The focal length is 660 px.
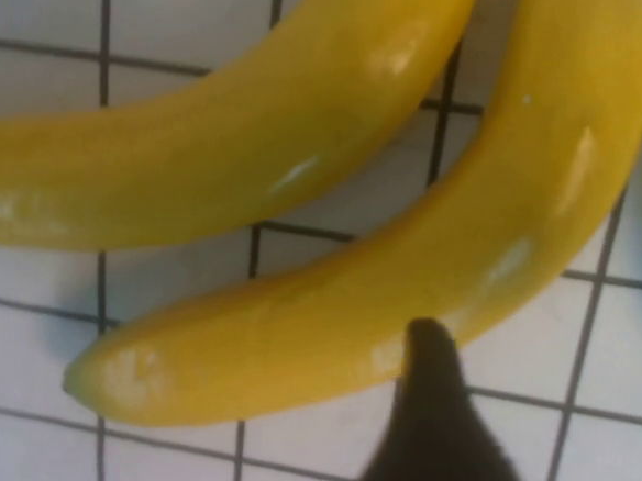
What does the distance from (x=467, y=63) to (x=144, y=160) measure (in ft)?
0.305

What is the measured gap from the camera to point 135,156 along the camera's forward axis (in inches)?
6.65

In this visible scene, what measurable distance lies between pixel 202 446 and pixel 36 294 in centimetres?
8.1

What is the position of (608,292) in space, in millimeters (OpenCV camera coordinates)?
(85, 15, 200)

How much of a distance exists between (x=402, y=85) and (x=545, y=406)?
11.6 centimetres

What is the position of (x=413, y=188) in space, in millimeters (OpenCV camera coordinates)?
(28, -16, 201)

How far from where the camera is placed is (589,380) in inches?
8.18

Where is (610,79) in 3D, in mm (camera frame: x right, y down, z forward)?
(64, -36, 150)

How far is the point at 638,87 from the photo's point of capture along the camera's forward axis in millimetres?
153

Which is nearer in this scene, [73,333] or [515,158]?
[515,158]

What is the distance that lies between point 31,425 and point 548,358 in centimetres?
18.6

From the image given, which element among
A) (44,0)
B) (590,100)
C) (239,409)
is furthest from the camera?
(44,0)

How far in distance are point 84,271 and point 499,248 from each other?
0.144m

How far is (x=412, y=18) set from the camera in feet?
0.509

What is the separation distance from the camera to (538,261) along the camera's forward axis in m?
0.161

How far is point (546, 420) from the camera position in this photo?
21.4 centimetres

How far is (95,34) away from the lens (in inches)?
8.32

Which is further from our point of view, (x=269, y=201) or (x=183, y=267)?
(x=183, y=267)

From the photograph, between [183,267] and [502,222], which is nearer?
[502,222]

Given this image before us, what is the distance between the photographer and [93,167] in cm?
17.1

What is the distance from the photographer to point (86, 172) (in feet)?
0.561

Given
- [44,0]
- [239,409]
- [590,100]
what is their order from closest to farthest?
[590,100], [239,409], [44,0]

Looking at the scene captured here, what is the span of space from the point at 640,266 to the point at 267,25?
12.9 cm
